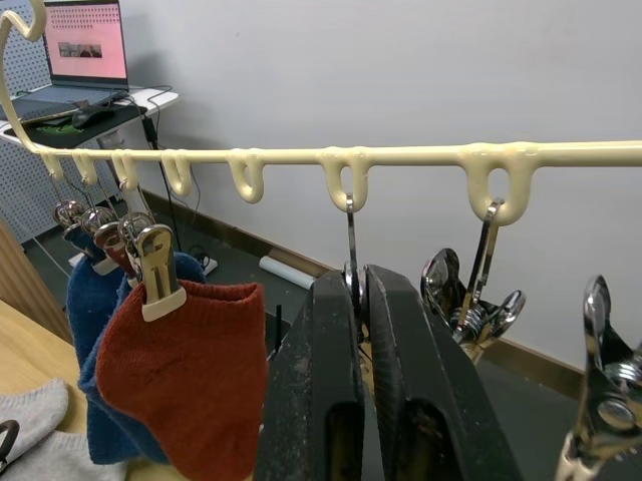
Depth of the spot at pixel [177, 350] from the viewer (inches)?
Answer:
Looks like 7.8in.
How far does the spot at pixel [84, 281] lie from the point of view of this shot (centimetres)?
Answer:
Roughly 22.3cm.
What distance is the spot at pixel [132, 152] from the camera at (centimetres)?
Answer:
Roughly 15.6cm from the viewpoint.
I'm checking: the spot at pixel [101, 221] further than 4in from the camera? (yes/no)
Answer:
yes
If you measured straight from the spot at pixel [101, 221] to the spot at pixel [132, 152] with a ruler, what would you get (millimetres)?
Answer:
That's roughly 58mm.
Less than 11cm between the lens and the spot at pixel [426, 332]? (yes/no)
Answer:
yes
